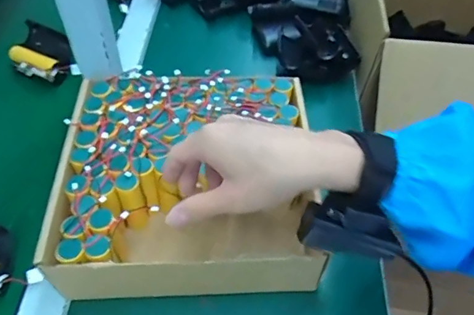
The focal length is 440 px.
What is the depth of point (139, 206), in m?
0.410
